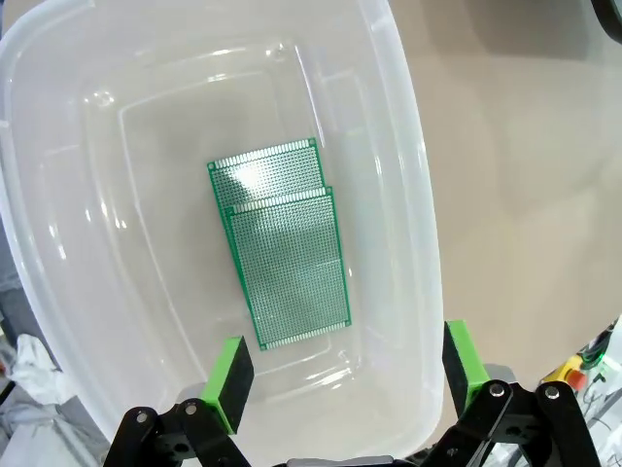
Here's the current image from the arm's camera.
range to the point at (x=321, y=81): 0.247 meters.
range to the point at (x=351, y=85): 0.205 meters.
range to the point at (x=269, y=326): 0.280 meters.
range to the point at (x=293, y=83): 0.244 meters.
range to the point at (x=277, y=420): 0.304 meters.
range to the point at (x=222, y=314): 0.268 meters.
